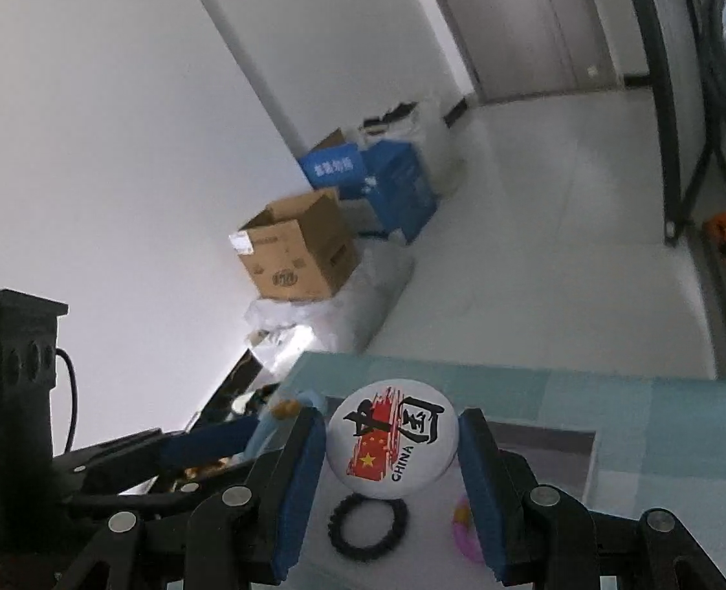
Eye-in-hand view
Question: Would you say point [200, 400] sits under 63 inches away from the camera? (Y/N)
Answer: Y

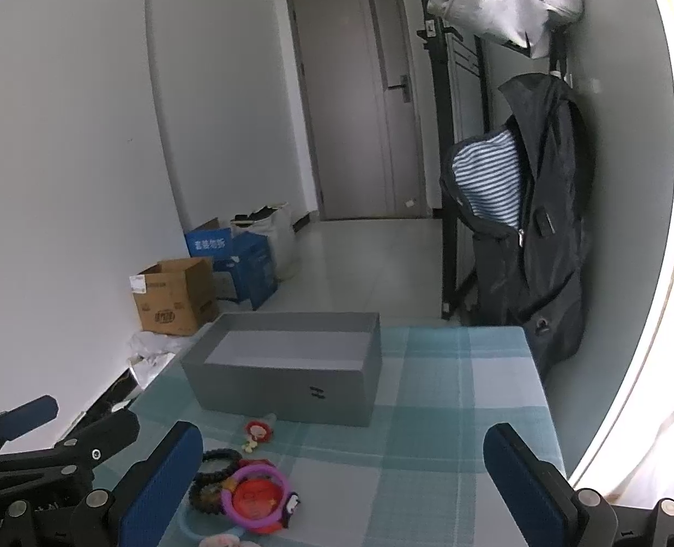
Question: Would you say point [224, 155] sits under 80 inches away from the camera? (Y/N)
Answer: Y

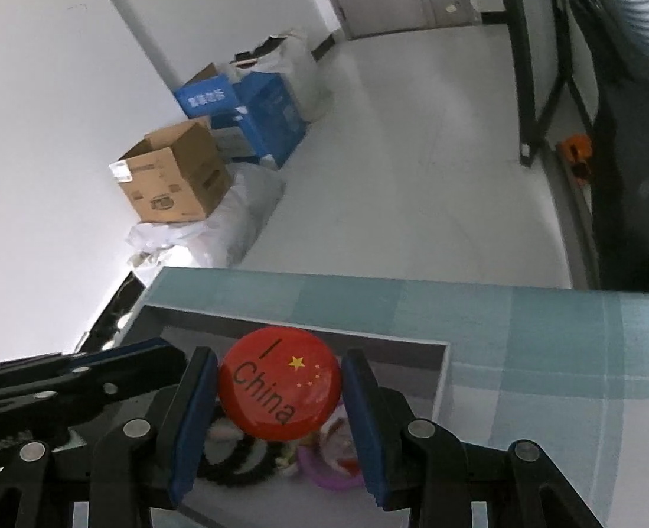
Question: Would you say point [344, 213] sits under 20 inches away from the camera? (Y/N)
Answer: N

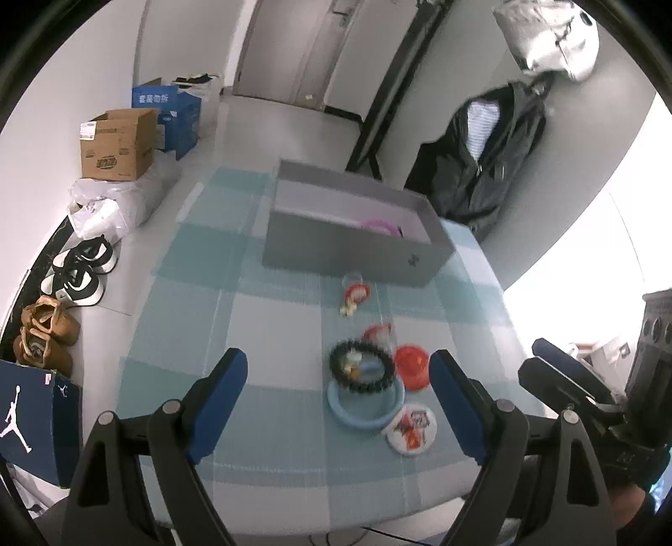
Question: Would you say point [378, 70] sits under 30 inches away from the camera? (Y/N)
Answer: N

